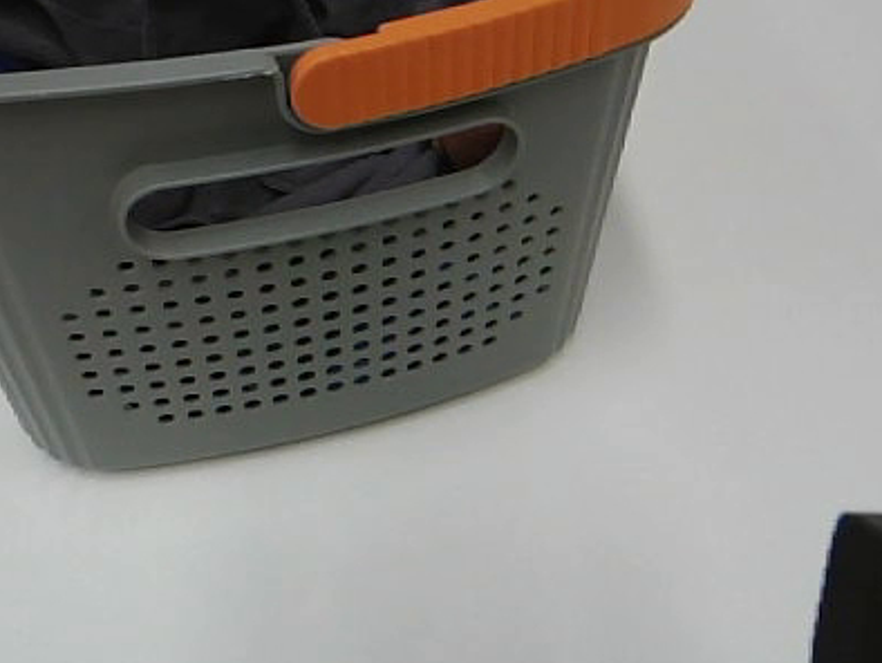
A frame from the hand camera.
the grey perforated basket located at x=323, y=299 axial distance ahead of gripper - 9.4 inches
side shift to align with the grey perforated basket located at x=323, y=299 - Left by 0.7 inches
